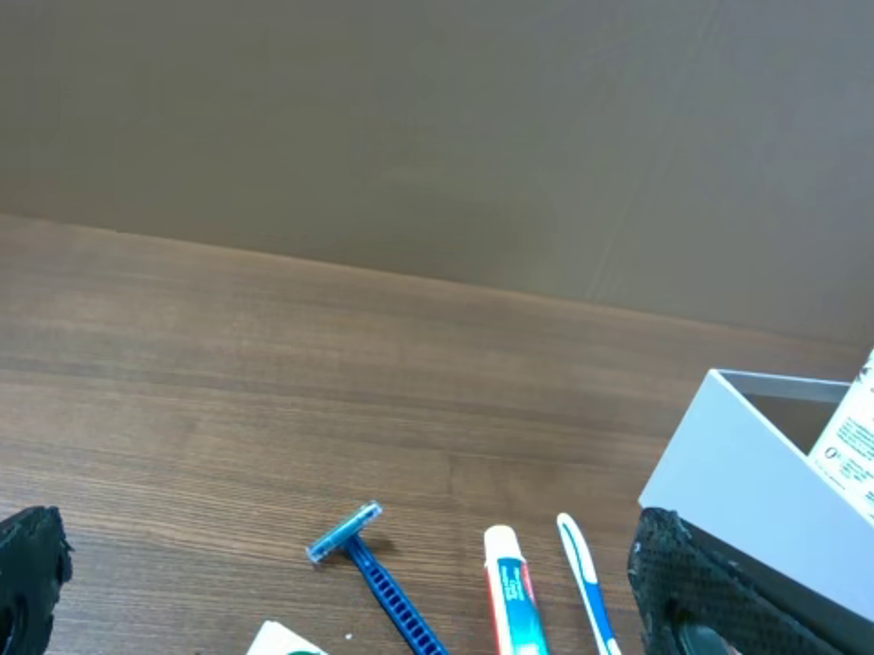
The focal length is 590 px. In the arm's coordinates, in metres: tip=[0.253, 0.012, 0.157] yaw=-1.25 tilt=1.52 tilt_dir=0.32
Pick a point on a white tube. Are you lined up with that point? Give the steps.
White tube: pixel (873, 446)
Where the gripper would land if it went straight down: below the image
Offset right in the image ~ 0.224 m
Offset up in the image ~ 0.120 m
Image right, in the arm's axes = (cos(yaw), sin(yaw)) = (cos(-1.25), sin(-1.25)) = (0.315, -0.949)
Image up, in the arm's axes = (-sin(yaw), cos(yaw)) = (0.949, 0.315)
Move = offset right * image right + offset up * image up = 0.224 * (0.315, -0.949) + 0.120 * (0.949, 0.315) = (0.184, -0.175) m
Goal = tip + move = (0.253, 0.012) + (0.184, -0.175) = (0.437, -0.163) m
Distance to move = sqrt(0.184**2 + (-0.175)**2) = 0.254 m
Lined up (within 0.02 m)? 0.254 >= 0.02, so no
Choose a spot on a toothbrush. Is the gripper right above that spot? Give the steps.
Toothbrush: pixel (578, 554)
Where the gripper would land if it went straight down: below the image
Offset right in the image ~ 0.148 m
Offset up in the image ~ 0.149 m
Image right, in the arm's axes = (cos(yaw), sin(yaw)) = (cos(-1.25), sin(-1.25)) = (0.315, -0.949)
Image up, in the arm's axes = (-sin(yaw), cos(yaw)) = (0.949, 0.315)
Move = offset right * image right + offset up * image up = 0.148 * (0.315, -0.949) + 0.149 * (0.949, 0.315) = (0.188, -0.094) m
Goal = tip + move = (0.253, 0.012) + (0.188, -0.094) = (0.441, -0.082) m
Distance to move = sqrt(0.188**2 + (-0.094)**2) = 0.210 m
Lined up (within 0.02 m)? 0.210 >= 0.02, so no
